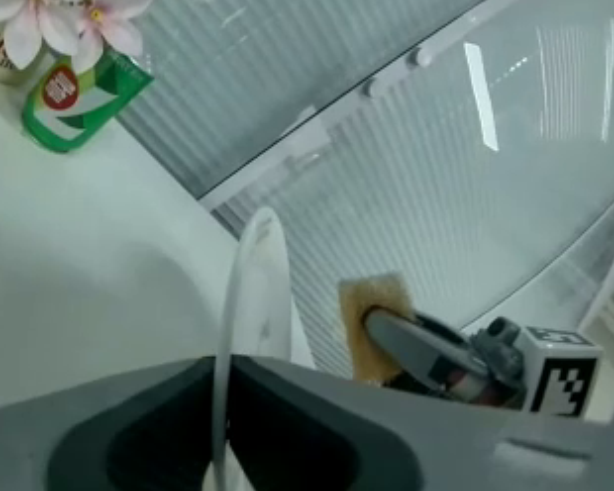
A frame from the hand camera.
straight-line distance the surface at (86,307) to the surface at (234,6) - 0.40 m
straight-line distance the surface at (444,262) to the surface at (276,62) - 0.69 m
straight-line distance the surface at (341,141) to the surface at (232,153) - 0.19 m
less depth (the surface at (444,262) vs the surface at (232,153)) - the surface at (232,153)
deeper object, the surface at (234,6) vs the surface at (341,141) - the surface at (341,141)
nearer item, the surface at (107,125) vs the surface at (86,307) - the surface at (86,307)
the surface at (276,62) depth - 0.39 m
